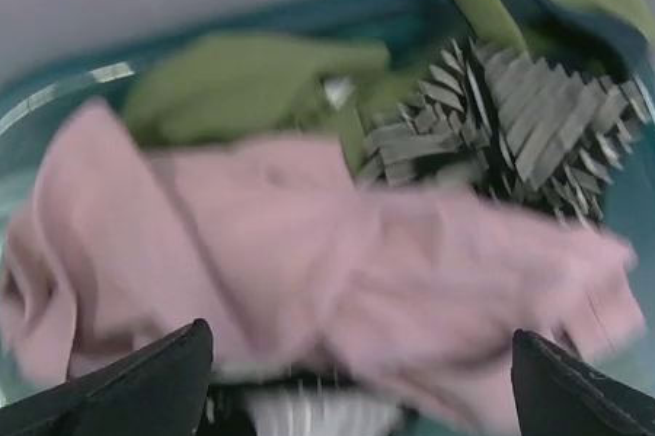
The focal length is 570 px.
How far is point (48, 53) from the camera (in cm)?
22.6
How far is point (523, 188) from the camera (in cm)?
26.6
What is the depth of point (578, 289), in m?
0.303
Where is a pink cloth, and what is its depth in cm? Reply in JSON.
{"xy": [402, 287], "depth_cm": 24.9}
